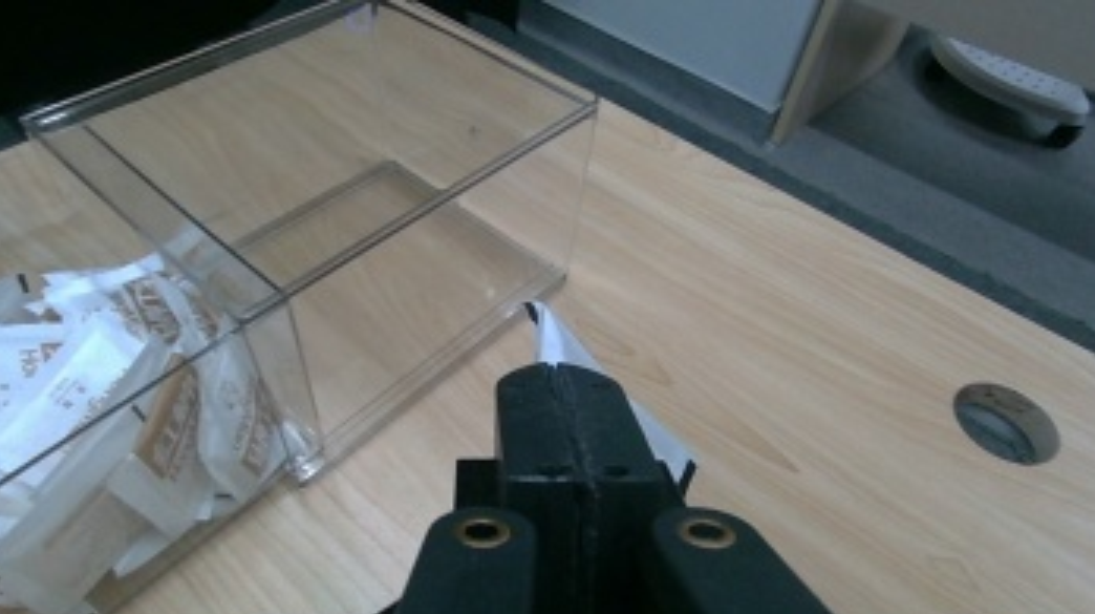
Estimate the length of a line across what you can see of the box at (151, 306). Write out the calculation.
True size ≈ 17.6 cm
Endpoints: (26, 125), (275, 485)
Size in the image = √((275 − 26)² + (485 − 125)²) = 438 px
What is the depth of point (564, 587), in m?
0.08
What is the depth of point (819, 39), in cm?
134.9
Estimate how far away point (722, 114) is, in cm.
158.2
